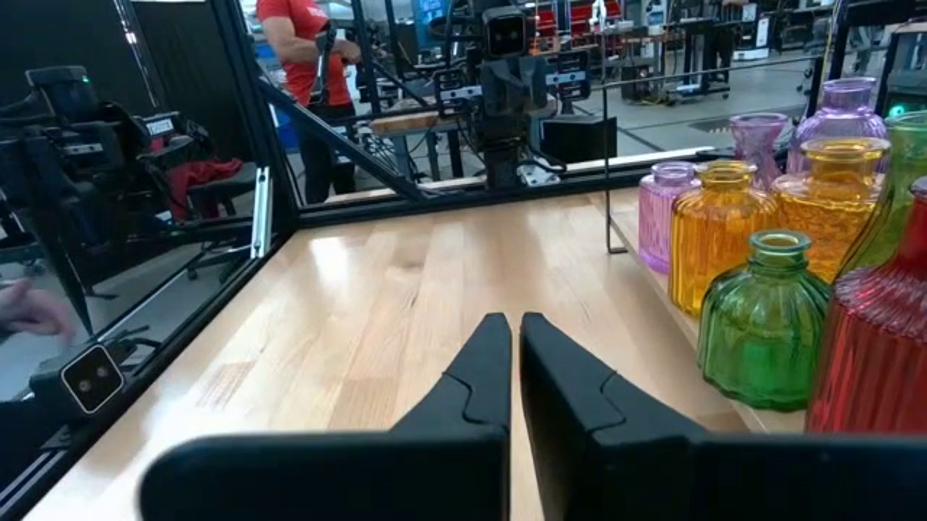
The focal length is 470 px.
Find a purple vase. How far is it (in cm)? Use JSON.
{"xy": [671, 180], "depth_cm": 35.5}
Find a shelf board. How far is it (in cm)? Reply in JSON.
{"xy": [764, 420], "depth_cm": 22.9}
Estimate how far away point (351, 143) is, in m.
0.736
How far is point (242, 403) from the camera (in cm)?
37.1
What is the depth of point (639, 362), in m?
0.348
